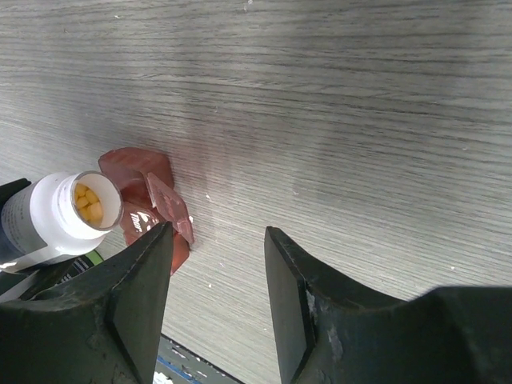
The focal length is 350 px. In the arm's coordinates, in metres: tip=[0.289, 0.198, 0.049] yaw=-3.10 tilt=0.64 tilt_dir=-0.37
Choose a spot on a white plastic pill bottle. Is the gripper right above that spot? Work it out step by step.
White plastic pill bottle: pixel (35, 232)
Where the gripper would land: (259, 190)
Error right in the image ≈ -0.093 m
Error up in the image ≈ -0.023 m
Image right, in the arm's axes = (cos(yaw), sin(yaw)) = (cos(-3.10), sin(-3.10)) = (-0.999, -0.042)
Image up, in the arm's axes = (-sin(yaw), cos(yaw)) = (0.042, -0.999)
Move = error right × image right + error up × image up = -0.093 × (-0.999, -0.042) + (-0.023) × (0.042, -0.999) = (0.092, 0.027) m
Target = tip + move = (0.289, 0.198) + (0.092, 0.027) = (0.381, 0.225) m
Length of the move = √(0.092² + 0.027²) = 0.096 m
Lined up (within 0.02 m)? 0.096 ≥ 0.02, so no
